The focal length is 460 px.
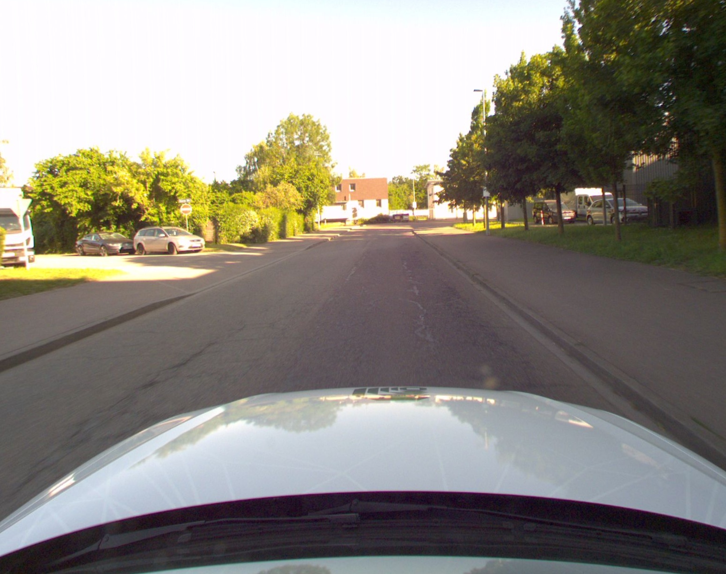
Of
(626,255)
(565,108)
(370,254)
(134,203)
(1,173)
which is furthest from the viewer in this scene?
(1,173)

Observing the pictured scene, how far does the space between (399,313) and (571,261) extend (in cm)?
689

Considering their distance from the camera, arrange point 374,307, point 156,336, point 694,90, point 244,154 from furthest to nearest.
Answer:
point 244,154
point 694,90
point 374,307
point 156,336

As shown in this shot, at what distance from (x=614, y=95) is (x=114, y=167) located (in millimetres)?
27863

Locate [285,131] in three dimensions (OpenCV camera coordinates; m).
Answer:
(-9.16, -18.17, 52.15)

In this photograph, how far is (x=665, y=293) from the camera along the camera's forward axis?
23.5 ft

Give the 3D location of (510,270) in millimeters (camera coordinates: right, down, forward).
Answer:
(3630, -415, 11090)

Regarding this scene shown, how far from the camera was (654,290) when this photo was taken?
24.5 ft

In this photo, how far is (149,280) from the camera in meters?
13.7

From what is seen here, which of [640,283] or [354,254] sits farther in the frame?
[354,254]

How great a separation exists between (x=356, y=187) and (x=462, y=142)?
4292 centimetres

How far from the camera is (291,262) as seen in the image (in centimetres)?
1721

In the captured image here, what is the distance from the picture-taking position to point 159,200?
96.3 ft

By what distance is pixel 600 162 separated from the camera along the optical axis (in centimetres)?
1480

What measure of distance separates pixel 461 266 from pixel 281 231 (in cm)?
2243

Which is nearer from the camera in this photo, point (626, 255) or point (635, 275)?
point (635, 275)

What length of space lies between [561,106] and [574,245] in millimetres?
4647

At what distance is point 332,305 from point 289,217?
2840 centimetres

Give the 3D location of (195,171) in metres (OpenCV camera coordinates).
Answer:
(-11.13, -7.64, 30.11)

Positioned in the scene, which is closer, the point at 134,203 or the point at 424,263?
the point at 424,263

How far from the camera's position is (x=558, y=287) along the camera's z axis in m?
8.41

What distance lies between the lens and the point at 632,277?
29.0 feet

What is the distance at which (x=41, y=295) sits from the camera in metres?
11.4
